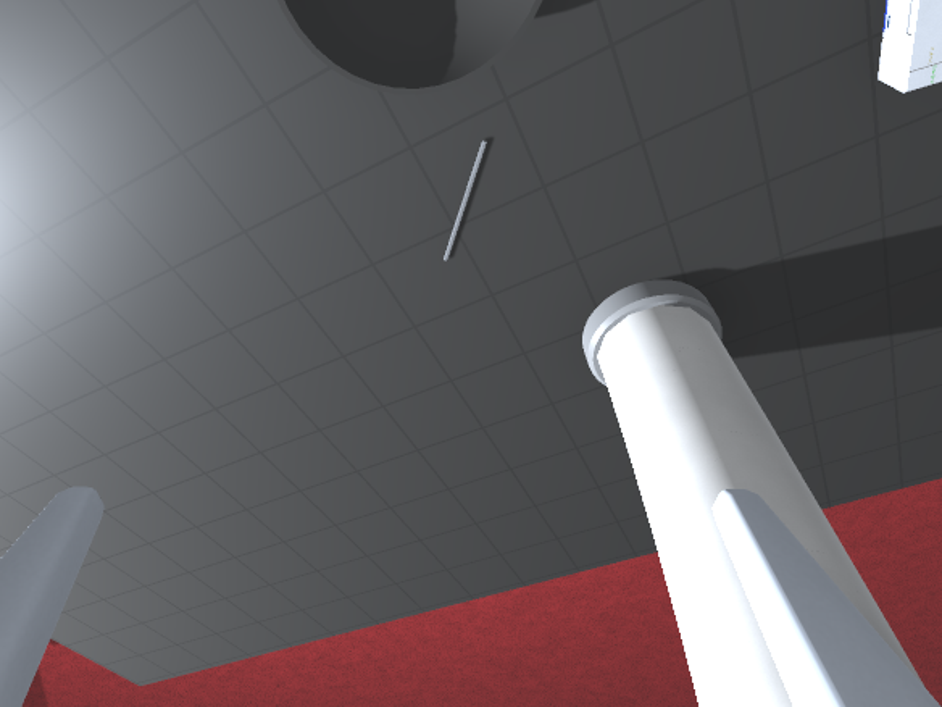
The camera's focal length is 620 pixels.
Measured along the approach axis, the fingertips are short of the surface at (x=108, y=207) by 281 millimeters.
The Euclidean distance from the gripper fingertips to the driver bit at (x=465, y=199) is 295 millimeters.
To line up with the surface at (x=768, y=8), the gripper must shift right.
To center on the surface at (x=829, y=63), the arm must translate right.
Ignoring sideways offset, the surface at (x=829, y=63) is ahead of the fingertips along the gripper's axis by 282 millimeters.
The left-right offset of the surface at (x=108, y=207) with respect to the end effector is 185 millimeters left.
